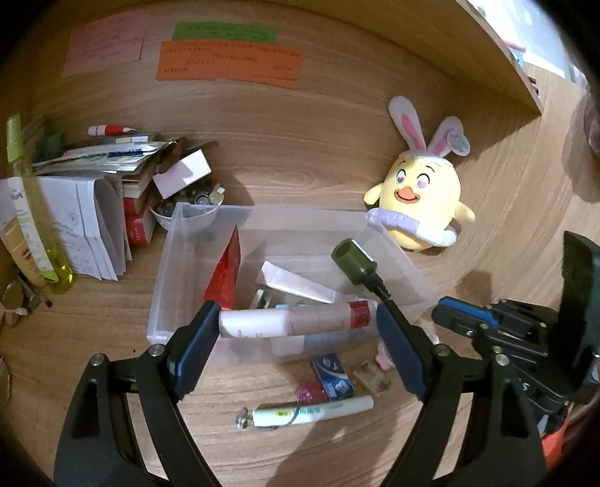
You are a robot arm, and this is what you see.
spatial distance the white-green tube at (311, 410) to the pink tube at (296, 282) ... 146mm
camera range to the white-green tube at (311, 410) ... 153mm
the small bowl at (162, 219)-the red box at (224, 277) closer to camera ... the red box
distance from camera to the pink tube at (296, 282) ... 266mm
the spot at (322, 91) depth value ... 299mm
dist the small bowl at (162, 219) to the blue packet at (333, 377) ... 262mm
